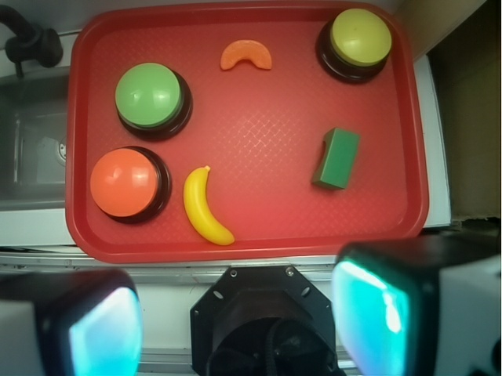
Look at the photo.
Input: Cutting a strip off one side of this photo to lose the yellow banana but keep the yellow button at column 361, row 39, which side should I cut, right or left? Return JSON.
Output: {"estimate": "left"}
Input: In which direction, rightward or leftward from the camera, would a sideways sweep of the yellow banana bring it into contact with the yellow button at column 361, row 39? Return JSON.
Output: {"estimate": "rightward"}
